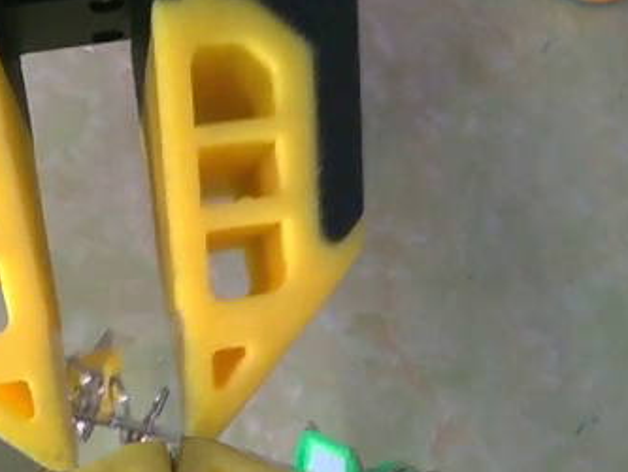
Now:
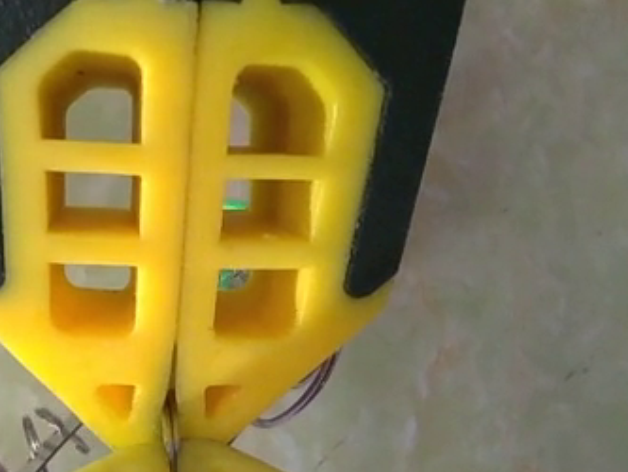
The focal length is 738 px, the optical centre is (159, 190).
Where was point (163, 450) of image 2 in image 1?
moved
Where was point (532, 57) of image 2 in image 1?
[461, 129]
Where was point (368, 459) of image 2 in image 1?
out of view
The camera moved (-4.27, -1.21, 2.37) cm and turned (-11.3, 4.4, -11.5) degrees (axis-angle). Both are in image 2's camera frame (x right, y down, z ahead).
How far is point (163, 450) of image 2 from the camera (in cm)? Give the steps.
Same point in image 1: it moved, so can't triangulate
Depth by eye ~ 8.7 cm
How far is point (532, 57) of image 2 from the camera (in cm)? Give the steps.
Same point in image 1: (461, 129)
Lens distortion: small
Without the rotation = (461, 129) rotated by (11.3, -4.4, 11.5) degrees = (425, 40)
Parallax in x = 425 - 532 = -107 px
Pixels from centre = 425 - 159 = 266 px
Depth = (focal length * move right - pixels from centre * move ahead) / parallax = (738 * (-4.27) - 266 * 2.37) / (-107) = (-3151.26 - 630.42) / (-107) = -3781.68 / (-107) = 35.3 cm
